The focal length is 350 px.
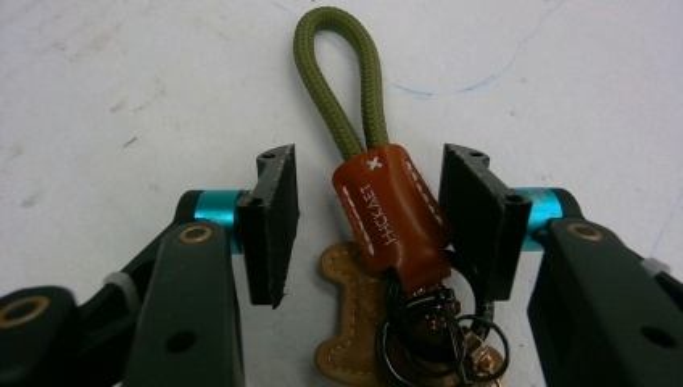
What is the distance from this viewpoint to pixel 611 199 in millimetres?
111

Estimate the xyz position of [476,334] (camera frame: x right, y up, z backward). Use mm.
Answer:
(34, -35, -87)

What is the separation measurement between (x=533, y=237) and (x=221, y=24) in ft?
0.41

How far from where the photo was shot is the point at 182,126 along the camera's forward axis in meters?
0.11

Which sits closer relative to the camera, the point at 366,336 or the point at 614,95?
the point at 366,336

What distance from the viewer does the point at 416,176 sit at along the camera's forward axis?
0.290 feet

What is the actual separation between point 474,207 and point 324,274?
1.73 inches

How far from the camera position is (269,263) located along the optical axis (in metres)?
0.07

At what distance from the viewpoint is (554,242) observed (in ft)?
0.20

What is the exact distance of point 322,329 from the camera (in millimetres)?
93

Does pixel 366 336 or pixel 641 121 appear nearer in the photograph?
pixel 366 336

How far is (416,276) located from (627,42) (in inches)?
5.21

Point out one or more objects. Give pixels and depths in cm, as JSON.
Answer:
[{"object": "light keychain", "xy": [390, 218], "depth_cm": 8.9}]

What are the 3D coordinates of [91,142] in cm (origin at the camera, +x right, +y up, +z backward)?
(-7.9, 1.6, -11.0)

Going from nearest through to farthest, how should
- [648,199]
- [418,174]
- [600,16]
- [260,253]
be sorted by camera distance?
[260,253], [418,174], [648,199], [600,16]

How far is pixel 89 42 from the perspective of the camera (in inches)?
4.91

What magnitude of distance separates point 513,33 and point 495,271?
10.8 centimetres

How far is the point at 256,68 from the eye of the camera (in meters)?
0.12
